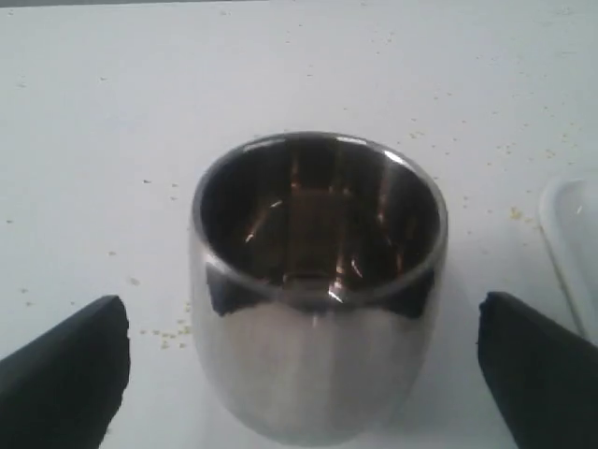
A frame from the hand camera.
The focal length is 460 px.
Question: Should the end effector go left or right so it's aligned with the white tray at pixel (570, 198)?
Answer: Measured against the claw, the white tray at pixel (570, 198) lies right.

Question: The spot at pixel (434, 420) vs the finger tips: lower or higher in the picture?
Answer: In the picture, the spot at pixel (434, 420) appears lower than the finger tips.

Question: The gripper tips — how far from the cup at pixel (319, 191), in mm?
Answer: Measured from the fingertips, the cup at pixel (319, 191) is 67 mm away.

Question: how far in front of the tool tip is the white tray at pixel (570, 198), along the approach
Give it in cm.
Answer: To be level with the white tray at pixel (570, 198), the gripper must still advance 11.2 cm.

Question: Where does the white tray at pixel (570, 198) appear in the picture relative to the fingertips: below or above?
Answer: The white tray at pixel (570, 198) appears above the fingertips in the picture.

